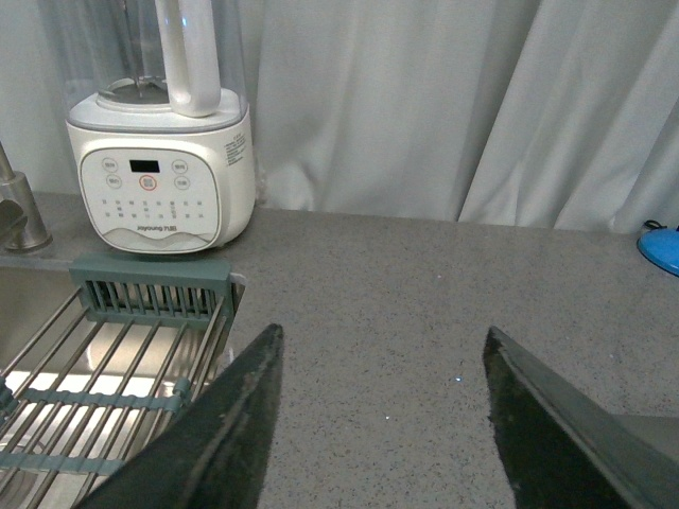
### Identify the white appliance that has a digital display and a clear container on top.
It is a Joyoung countertop blender.

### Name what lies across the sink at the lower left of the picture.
A metal drying rack

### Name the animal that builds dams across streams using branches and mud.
The beaver

### If the gripper were to line up with the white blender located at (164,159), would it shift left or right?
left

### Going 48 cm along the direction the fingers point: short of the white blender located at (164,159) still? (yes/no)
No.

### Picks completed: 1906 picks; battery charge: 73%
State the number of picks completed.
1906 picks

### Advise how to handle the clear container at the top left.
Grip its handle firmly and keep it upright.

